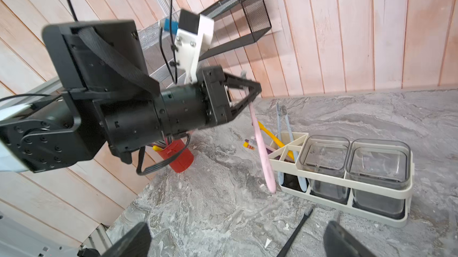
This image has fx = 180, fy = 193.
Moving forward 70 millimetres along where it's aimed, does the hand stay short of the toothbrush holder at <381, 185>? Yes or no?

Yes.

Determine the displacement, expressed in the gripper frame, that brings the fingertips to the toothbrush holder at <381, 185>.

Right by 212 millimetres, down by 101 millimetres, forward by 146 millimetres.

